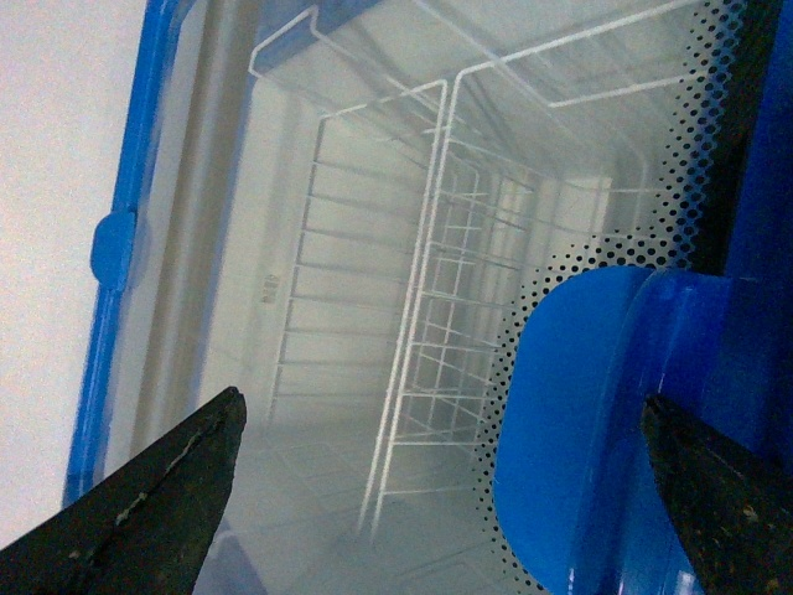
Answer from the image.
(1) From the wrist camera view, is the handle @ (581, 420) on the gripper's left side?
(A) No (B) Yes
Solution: A
